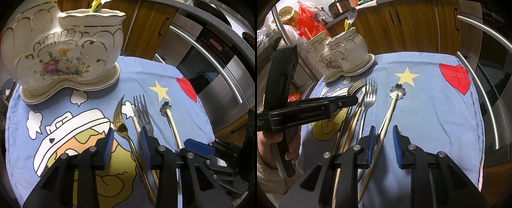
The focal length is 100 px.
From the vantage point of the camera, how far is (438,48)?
817 mm

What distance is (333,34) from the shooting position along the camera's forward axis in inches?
33.24

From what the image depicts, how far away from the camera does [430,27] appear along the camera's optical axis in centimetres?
63.5

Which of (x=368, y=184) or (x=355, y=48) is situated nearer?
(x=368, y=184)

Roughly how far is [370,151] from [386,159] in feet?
0.158

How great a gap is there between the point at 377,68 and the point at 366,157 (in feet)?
0.678

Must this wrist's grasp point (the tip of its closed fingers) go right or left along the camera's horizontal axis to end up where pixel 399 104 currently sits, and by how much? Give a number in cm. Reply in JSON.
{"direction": "right", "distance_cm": 2.5}

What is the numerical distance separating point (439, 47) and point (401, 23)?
1.556ft

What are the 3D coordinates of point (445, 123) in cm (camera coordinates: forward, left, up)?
(11.3, -8.4, -2.5)

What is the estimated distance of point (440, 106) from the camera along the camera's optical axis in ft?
0.427

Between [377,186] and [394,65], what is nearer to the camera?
[377,186]

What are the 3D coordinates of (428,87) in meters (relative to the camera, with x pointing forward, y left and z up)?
(0.158, -0.078, 0.031)

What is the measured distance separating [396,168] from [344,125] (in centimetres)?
11.5

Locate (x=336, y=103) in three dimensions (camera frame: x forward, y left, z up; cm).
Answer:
(13.2, 6.8, 0.2)

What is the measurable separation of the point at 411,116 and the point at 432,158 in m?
0.079

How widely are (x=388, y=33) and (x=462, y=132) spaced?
1051 millimetres

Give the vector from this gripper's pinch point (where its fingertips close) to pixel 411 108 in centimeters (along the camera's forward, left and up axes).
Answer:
(1.6, -4.1, 3.1)

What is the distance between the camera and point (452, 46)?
469 mm

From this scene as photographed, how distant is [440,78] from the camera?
0.518ft

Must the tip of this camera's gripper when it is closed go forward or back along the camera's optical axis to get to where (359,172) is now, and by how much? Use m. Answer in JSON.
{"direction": "back", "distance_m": 0.022}

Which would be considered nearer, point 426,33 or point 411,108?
point 411,108

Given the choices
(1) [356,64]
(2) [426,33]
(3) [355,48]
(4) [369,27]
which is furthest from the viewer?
(4) [369,27]

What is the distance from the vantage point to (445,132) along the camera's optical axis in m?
0.105

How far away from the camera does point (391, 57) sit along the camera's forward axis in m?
0.244

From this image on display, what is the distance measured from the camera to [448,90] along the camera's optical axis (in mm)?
139

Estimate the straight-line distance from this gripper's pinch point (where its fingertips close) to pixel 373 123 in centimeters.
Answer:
2.8

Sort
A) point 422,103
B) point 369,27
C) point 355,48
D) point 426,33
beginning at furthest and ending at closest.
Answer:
point 369,27
point 426,33
point 355,48
point 422,103
